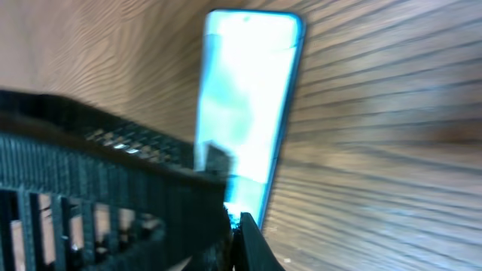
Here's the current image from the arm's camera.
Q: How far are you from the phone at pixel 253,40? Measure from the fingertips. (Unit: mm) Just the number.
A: 111
